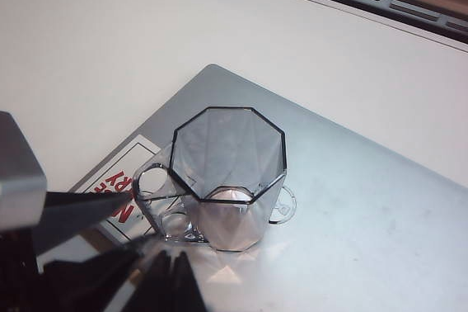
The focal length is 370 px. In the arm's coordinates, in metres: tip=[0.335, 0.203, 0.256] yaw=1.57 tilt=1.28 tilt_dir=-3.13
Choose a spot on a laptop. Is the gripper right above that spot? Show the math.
Laptop: at (353, 238)
Spot straight below the gripper: below the image
Gap right in the image ≈ 0.119 m
Gap up in the image ≈ 0.101 m
Image right, in the arm's axes = (cos(yaw), sin(yaw)) = (cos(1.57), sin(1.57)) = (0.001, 1.000)
Image up, in the arm's axes = (-sin(yaw), cos(yaw)) = (-1.000, 0.001)
Move = gap right × image right + gap up × image up = 0.119 × (0.001, 1.000) + 0.101 × (-1.000, 0.001) = (-0.101, 0.119) m
Target = tip + move = (0.335, 0.203) + (-0.101, 0.119) = (0.234, 0.322) m
Distance to move = √((-0.101)² + 0.119²) = 0.156 m
Lined up (within 0.02 m)? 0.156 ≥ 0.02, so no
